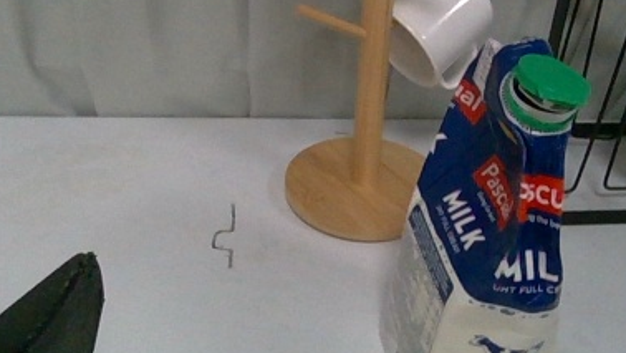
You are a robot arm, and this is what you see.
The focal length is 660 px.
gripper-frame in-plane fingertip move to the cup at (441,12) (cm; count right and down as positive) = [9.1, 9.7]
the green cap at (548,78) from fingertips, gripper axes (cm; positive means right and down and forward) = [9.2, 4.9, 16.3]
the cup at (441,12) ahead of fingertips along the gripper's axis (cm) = 36.3
